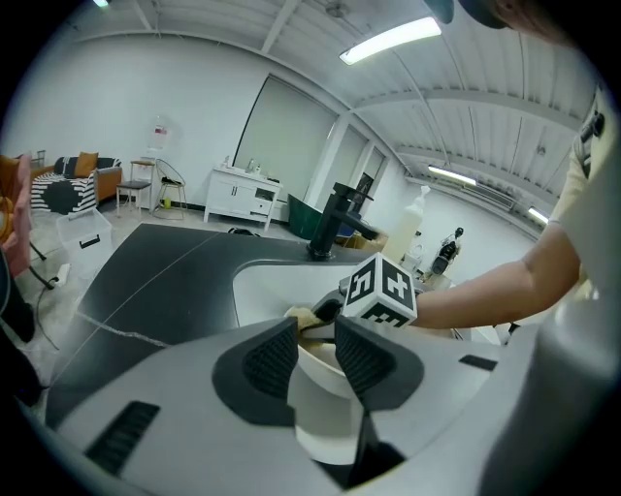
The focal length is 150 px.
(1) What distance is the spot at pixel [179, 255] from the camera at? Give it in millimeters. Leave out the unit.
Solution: 173
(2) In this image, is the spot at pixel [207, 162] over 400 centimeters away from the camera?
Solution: No.
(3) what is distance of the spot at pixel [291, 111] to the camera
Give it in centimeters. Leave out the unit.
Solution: 212.6
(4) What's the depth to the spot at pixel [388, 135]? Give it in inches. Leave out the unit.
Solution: 115.8
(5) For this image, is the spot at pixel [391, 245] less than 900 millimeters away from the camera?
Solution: Yes.
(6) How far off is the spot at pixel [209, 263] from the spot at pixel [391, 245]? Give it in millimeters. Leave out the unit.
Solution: 504
